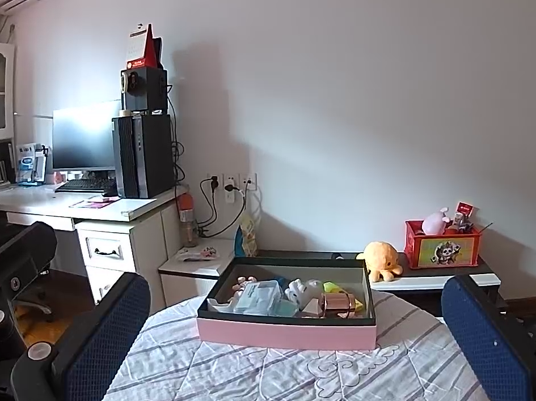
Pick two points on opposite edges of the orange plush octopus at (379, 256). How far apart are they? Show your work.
Real size ≈ 17.6 cm
Edges: (374, 241), (389, 281)
Apparent size = √((389 − 374)² + (281 − 241)²) = 43 px
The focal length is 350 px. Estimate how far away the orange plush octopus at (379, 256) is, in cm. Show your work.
Depth = focal length × real size / apparent size = 350 × 17.6 / 43 = 143.3 cm
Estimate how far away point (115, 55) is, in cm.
170.4
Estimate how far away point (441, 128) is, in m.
1.535
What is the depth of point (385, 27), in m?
1.508
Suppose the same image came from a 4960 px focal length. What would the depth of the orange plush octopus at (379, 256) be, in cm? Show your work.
Depth = focal length × real size / apparent size = 4960 × 17.6 / 43 = 2030.1 cm
